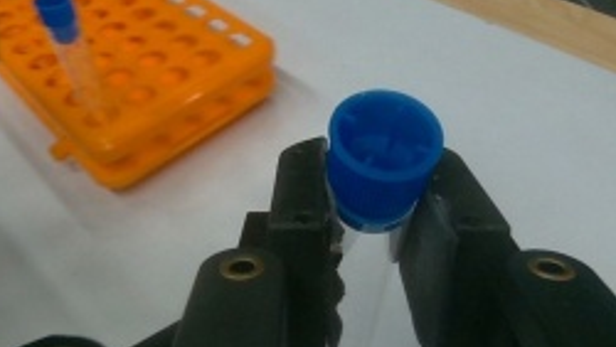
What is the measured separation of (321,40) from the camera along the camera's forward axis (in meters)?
0.389

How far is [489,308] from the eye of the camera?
76 millimetres

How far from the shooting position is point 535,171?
0.300m

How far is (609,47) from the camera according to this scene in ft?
1.311

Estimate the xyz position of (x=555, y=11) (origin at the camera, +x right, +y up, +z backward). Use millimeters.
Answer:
(205, 135, -435)

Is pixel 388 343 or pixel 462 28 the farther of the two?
pixel 462 28

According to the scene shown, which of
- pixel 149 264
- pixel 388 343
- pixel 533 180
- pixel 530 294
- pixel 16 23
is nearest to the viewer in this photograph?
pixel 530 294

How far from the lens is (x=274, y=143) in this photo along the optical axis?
32.4 cm

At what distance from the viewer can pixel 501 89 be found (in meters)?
0.345

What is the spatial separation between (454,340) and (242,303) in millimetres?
35

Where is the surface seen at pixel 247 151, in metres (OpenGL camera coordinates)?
(-0.036, 0.013, -0.321)

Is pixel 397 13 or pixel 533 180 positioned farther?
pixel 397 13

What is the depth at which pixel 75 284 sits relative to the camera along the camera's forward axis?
10.55 inches

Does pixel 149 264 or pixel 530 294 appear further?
pixel 149 264

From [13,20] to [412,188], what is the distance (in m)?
0.346

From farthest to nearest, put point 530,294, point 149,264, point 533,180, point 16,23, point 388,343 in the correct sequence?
point 16,23 → point 533,180 → point 149,264 → point 388,343 → point 530,294

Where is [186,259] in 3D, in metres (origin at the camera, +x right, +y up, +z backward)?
(-0.062, -0.044, -0.274)

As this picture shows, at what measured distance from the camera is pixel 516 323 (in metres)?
0.064

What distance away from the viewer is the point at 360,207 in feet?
0.275

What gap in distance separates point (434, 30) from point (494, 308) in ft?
1.131

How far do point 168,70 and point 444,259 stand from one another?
256mm

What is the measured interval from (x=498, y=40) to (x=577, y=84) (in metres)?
0.064

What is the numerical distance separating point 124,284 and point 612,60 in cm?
36.6
